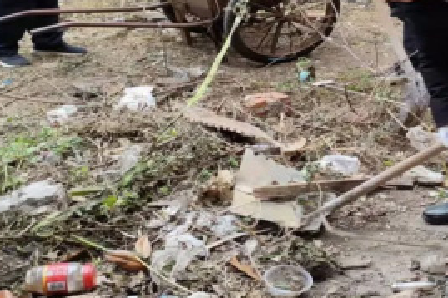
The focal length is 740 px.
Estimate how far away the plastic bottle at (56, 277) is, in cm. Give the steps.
Edge pixels: (24, 280), (97, 277)
True span: about 27.9 cm
Span in the image = sqrt((97 - 24)^2 + (280 - 277)^2) = 73 px
Depth = focal length * true span / span in the image = 740 * 27.9 / 73 = 282.8 cm
